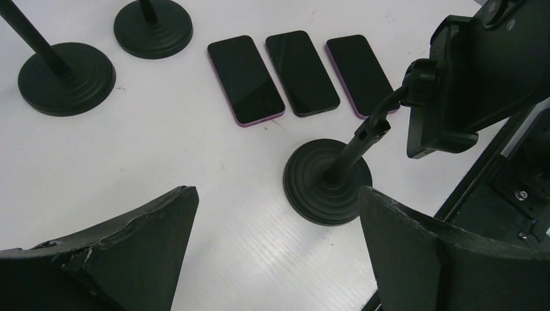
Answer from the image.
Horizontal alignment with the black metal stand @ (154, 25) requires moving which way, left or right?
left
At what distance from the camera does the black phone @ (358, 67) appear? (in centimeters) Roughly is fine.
The depth is 43 cm.
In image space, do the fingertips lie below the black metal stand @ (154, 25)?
Yes.
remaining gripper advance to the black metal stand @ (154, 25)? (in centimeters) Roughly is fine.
Roughly 33 cm.
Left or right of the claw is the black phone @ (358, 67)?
Right.
